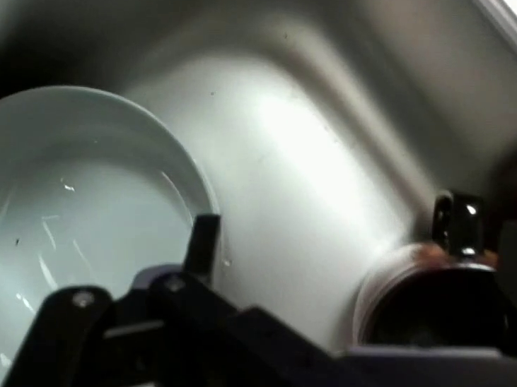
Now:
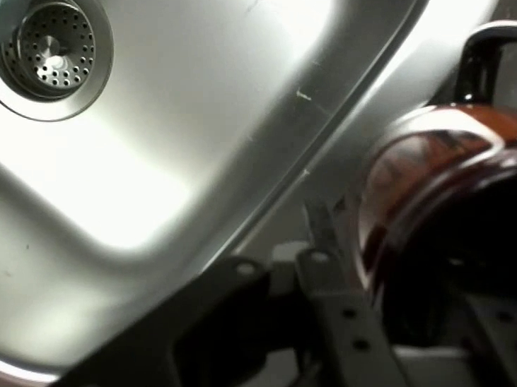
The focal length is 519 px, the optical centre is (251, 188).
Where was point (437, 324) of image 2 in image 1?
on the gripper
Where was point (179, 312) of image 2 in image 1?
on the gripper
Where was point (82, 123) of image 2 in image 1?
out of view
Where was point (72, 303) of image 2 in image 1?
out of view
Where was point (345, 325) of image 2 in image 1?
on the gripper
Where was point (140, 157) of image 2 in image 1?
out of view
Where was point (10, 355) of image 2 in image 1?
out of view
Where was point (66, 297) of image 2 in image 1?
out of view
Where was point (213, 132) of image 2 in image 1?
out of view
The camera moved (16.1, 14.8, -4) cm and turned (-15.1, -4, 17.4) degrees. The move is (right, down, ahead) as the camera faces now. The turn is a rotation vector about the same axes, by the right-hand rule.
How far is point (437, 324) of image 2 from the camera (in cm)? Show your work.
Same point in image 1: it moves with the camera, so can't triangulate
Estimated depth ≈ 12.3 cm
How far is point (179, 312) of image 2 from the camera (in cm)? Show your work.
Same point in image 1: it moves with the camera, so can't triangulate
Estimated depth ≈ 10.5 cm
